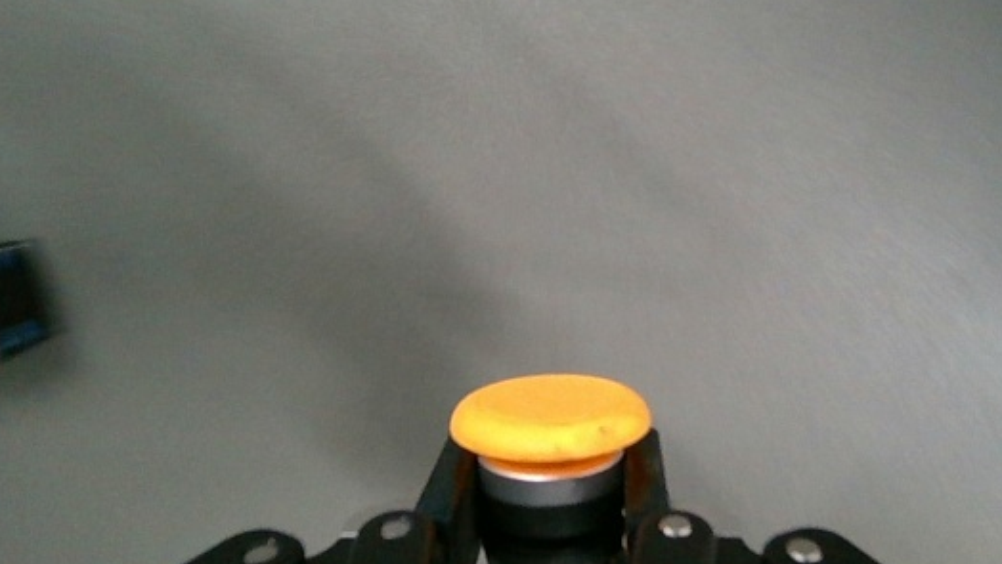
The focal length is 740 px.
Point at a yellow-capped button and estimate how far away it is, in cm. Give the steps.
Location: (549, 419)
Edge pixels: (450, 424), (651, 424)
Apparent span = 651 - 450 = 201 px
Actual span ~ 3.9 cm
Distance from the camera = focal length * actual span / apparent span = 740 * 3.9 / 201 = 14.4 cm
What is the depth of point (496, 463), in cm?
13.5
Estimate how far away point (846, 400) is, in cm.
23.7
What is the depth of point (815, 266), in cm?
23.2
